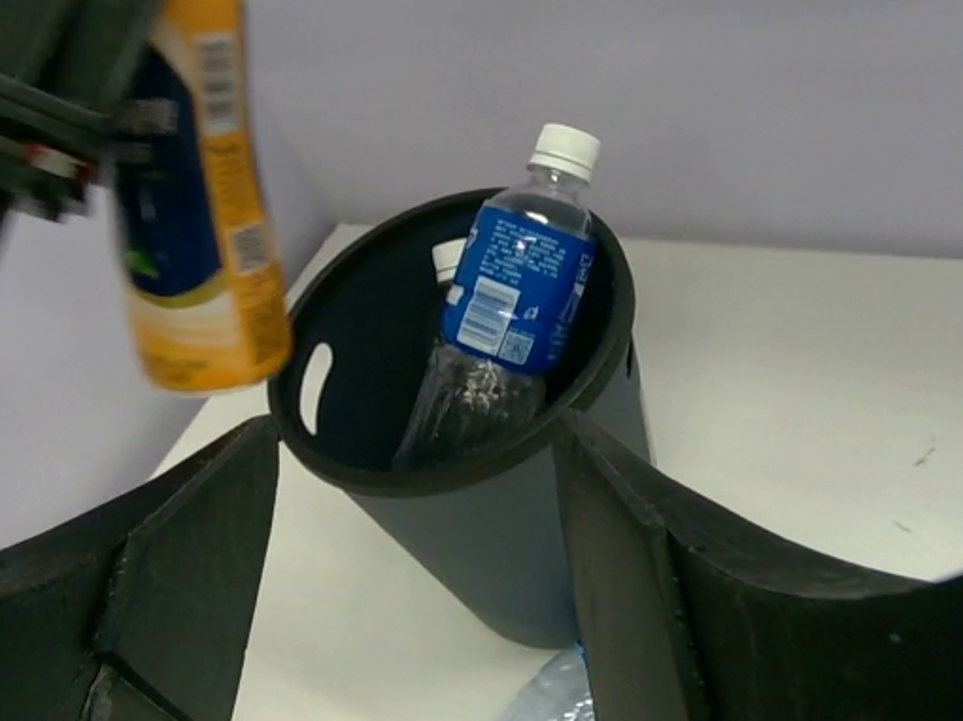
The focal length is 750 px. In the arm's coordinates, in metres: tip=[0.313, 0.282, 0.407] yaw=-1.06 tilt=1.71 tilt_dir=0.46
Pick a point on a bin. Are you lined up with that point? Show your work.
Bin: at (478, 516)
Going straight down, the gripper lands: below the image
Gap right in the image ≈ -0.043 m
Gap up in the image ≈ 0.100 m
Image right, in the arm's axes = (cos(yaw), sin(yaw)) = (cos(-1.06), sin(-1.06)) = (0.489, -0.872)
Image up, in the arm's axes = (-sin(yaw), cos(yaw)) = (0.872, 0.489)
Move = gap right · image right + gap up · image up = -0.043 · (0.489, -0.872) + 0.100 · (0.872, 0.489) = (0.066, 0.086) m
New position = tip + move = (0.313, 0.282) + (0.066, 0.086) = (0.379, 0.368) m
Length of the move = √(0.066² + 0.086²) = 0.108 m
Lined up (within 0.02 m)? 0.108 ≥ 0.02, so no
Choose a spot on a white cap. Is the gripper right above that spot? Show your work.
White cap: at (571, 150)
Going straight down, the gripper lands: below the image
Gap right in the image ≈ 0.042 m
Gap up in the image ≈ 0.224 m
Image right, in the arm's axes = (cos(yaw), sin(yaw)) = (cos(-1.06), sin(-1.06)) = (0.489, -0.872)
Image up, in the arm's axes = (-sin(yaw), cos(yaw)) = (0.872, 0.489)
Move = gap right · image right + gap up · image up = 0.042 · (0.489, -0.872) + 0.224 · (0.872, 0.489) = (0.216, 0.073) m
New position = tip + move = (0.313, 0.282) + (0.216, 0.073) = (0.529, 0.355) m
Length of the move = √(0.216² + 0.073²) = 0.228 m
Lined up (within 0.02 m)? 0.228 ≥ 0.02, so no
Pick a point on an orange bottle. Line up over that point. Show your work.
Orange bottle: at (208, 319)
Going straight down, the gripper lands: below the image
Gap right in the image ≈ -0.110 m
Gap up in the image ≈ 0.126 m
Image right, in the arm's axes = (cos(yaw), sin(yaw)) = (cos(-1.06), sin(-1.06)) = (0.489, -0.872)
Image up, in the arm's axes = (-sin(yaw), cos(yaw)) = (0.872, 0.489)
Move = gap right · image right + gap up · image up = -0.110 · (0.489, -0.872) + 0.126 · (0.872, 0.489) = (0.056, 0.158) m
New position = tip + move = (0.313, 0.282) + (0.056, 0.158) = (0.369, 0.440) m
Length of the move = √(0.056² + 0.158²) = 0.168 m
Already lined up (within 0.02 m)? 0.168 ≥ 0.02, so no
